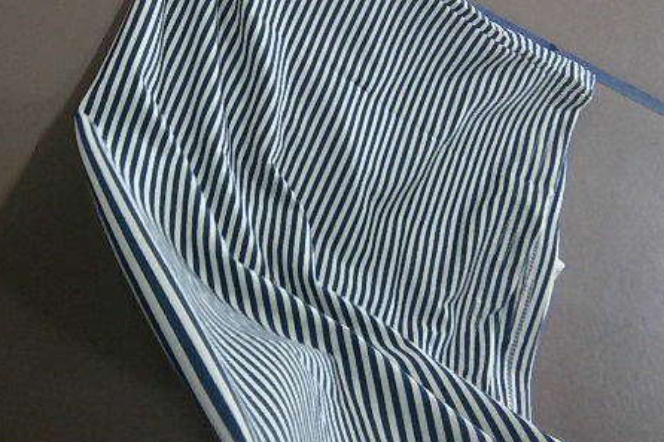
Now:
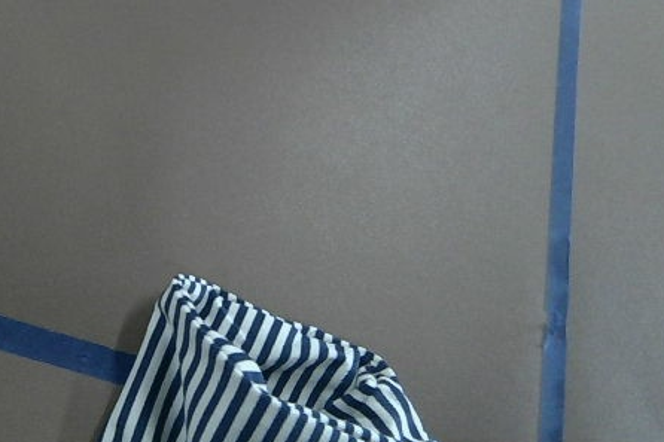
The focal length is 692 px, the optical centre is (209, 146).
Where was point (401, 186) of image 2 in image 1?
out of view
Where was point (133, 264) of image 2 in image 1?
out of view
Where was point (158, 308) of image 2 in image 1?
out of view
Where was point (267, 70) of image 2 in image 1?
out of view
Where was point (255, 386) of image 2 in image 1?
out of view
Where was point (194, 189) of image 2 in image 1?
out of view
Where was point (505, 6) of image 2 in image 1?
out of view
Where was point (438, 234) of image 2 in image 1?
out of view
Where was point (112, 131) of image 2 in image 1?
out of view
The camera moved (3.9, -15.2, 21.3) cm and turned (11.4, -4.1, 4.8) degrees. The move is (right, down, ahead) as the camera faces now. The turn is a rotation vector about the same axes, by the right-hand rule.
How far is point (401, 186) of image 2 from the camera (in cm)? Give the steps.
Same point in image 1: out of view, so can't triangulate
Depth ≈ 26.8 cm
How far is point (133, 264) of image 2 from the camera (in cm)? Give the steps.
Same point in image 1: out of view, so can't triangulate
Depth ≈ 23.5 cm
